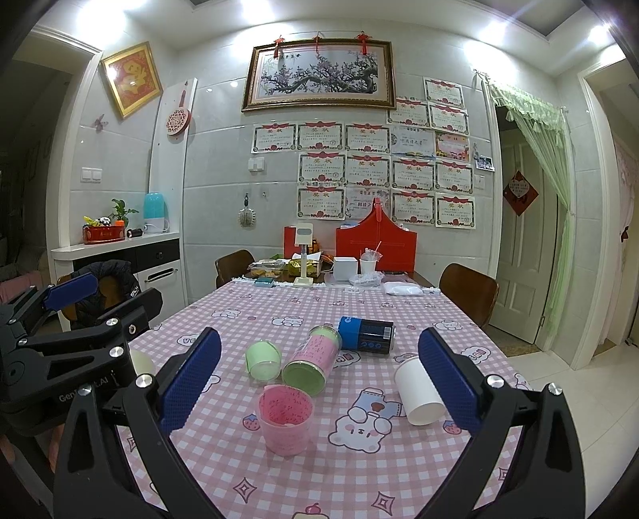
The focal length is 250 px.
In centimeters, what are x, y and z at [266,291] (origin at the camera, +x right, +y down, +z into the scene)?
(-18.2, 11.1, 85.0)

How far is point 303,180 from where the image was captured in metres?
1.397

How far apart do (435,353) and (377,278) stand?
2.806 feet

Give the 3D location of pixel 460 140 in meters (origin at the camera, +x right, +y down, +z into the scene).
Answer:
(0.889, -0.749, 1.231)

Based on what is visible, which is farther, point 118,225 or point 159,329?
point 118,225

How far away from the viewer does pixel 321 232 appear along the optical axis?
56.48 inches

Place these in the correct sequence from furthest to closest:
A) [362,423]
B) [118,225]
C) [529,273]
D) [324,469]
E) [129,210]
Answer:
[529,273], [129,210], [118,225], [362,423], [324,469]

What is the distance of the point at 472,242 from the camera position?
4.369ft

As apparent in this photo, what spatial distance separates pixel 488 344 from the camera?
1.486 ft

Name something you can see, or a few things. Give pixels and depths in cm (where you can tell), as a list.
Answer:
- green-and-pink can (314,361): 33.3 cm
- pink translucent cup (284,421)
- red bag (376,244)
- small green cup (262,358): 35.8 cm
- white paper cup (419,390): 27.2 cm
- pink checked tablecloth (360,471)

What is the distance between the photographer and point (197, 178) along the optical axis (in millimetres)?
1470

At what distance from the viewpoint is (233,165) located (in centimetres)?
142.7

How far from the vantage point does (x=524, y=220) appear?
165.6cm

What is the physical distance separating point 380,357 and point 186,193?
1.614 m

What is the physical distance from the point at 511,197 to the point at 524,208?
188 mm

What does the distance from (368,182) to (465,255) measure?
0.755m

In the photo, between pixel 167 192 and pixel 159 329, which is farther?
pixel 167 192

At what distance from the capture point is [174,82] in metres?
1.349
